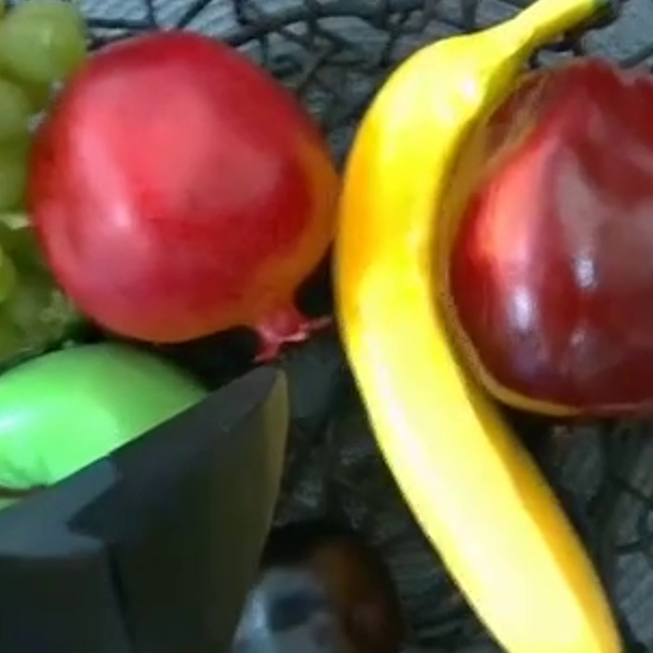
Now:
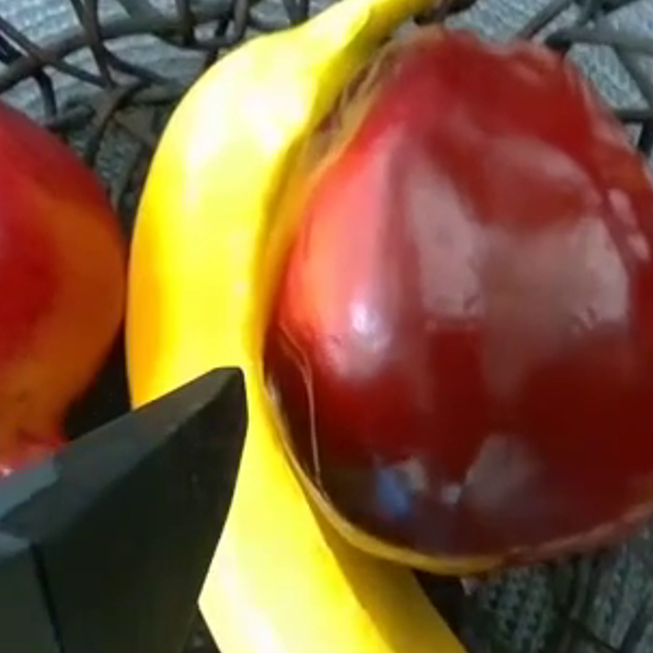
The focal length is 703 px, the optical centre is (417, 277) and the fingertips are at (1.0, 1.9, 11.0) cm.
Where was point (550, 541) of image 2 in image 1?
[614, 404]
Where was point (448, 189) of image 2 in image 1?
[582, 175]
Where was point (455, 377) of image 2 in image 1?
[576, 301]
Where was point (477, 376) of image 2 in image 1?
[590, 302]
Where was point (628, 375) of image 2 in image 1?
out of view
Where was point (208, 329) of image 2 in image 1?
[404, 250]
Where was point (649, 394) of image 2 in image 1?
out of view
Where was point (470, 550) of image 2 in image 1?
[566, 403]
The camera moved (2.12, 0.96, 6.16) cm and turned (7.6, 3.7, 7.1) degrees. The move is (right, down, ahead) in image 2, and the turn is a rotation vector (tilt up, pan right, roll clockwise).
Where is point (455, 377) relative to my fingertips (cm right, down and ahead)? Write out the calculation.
Match in image 1: (576, 301)
Lens distortion: small
Corrected for the turn = (576, 301) rotated by (-7.6, -3.7, -7.1) degrees = (538, 377)
Shift in x = 538 - 455 = 83 px
Pixels from centre = 538 - 417 = 121 px
Depth = (focal length · move right - pixels from centre · move ahead) / shift = (703 · 2.12 - 121 · 6.16) / 83 = (1490.36 - 745.36) / 83 = 745 / 83 = 9.0 cm
Right of the camera = (x - centre x) · depth / focal length = (455 - 417) · 9.0 / 703 = 0.5 cm
Down from the camera = (y - centre y) · depth / focal length = (377 - 277) · 9.0 / 703 = 1.3 cm
From the fingertips = (right, down, depth) - fingertips = (0.5, 1.3, 9.0) - (1.0, 1.9, 11.0) = (-0.5, -0.6, -2.0) cm
Would the fingertips close on that exact spot? maybe
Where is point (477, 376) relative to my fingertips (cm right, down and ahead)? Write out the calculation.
Match in image 1: (590, 302)
Lens distortion: small
Corrected for the turn = (590, 302) rotated by (-7.6, -3.7, -7.1) degrees = (552, 376)
Shift in x = 552 - 477 = 75 px
Pixels from centre = 552 - 417 = 135 px
Depth = (focal length · move right - pixels from centre · move ahead) / shift = (703 · 2.12 - 135 · 6.16) / 75 = (1490.36 - 831.6) / 75 = 658.76 / 75 = 8.8 cm
Right of the camera = (x - centre x) · depth / focal length = (477 - 417) · 8.8 / 703 = 0.8 cm
Down from the camera = (y - centre y) · depth / focal length = (376 - 277) · 8.8 / 703 = 1.2 cm
From the fingertips = (right, down, depth) - fingertips = (0.8, 1.2, 8.8) - (1.0, 1.9, 11.0) = (-0.2, -0.7, -2.2) cm
Would the fingertips close on that exact spot? maybe
